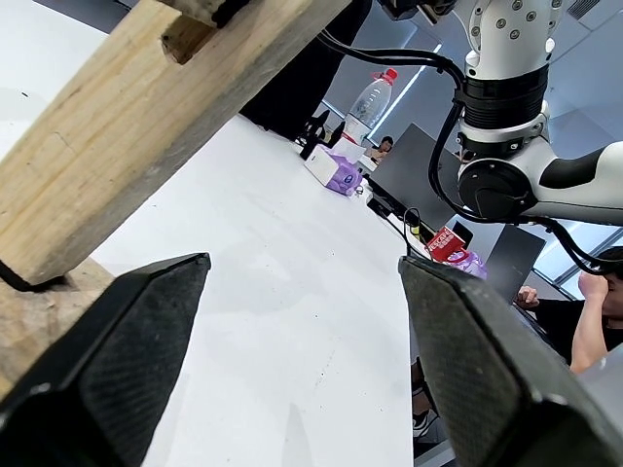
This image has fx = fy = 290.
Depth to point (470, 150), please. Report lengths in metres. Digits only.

0.291

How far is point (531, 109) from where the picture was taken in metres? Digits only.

0.251

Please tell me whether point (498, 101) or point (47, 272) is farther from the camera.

point (498, 101)

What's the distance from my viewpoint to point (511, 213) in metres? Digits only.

0.294

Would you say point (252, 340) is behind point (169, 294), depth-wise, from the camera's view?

yes

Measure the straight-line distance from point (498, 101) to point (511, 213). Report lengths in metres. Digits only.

0.108

